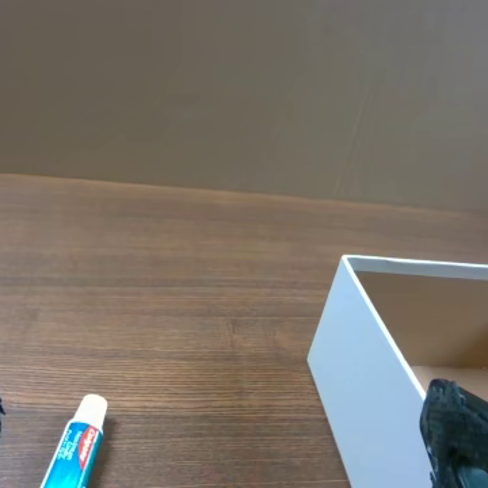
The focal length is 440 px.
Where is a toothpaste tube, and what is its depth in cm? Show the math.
Position in the image: (67, 461)
Endpoints: (61, 437), (95, 452)
Span in the image = √((95 − 61)² + (452 − 437)²) = 37 px
Physical span ≈ 2.1 cm
Depth = focal length × physical span ÷ span in the image = 440 × 2.1 ÷ 37 = 25.0 cm
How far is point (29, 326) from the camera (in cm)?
34.8
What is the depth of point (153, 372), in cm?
32.4
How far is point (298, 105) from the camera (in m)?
0.58
